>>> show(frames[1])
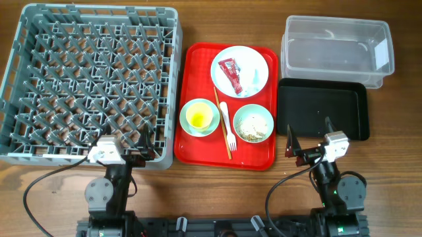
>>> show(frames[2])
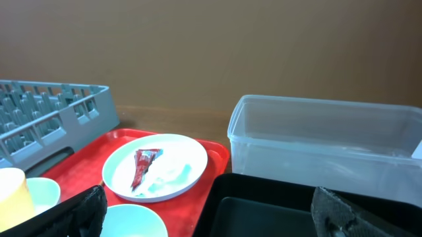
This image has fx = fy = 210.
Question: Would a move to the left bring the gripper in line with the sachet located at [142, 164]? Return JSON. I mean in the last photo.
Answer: {"value": true}

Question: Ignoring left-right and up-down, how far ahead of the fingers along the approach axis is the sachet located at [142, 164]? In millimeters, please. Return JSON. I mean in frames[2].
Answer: {"value_mm": 257}

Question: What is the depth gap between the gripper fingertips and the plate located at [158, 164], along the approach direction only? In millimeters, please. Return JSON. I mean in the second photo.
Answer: {"value_mm": 258}

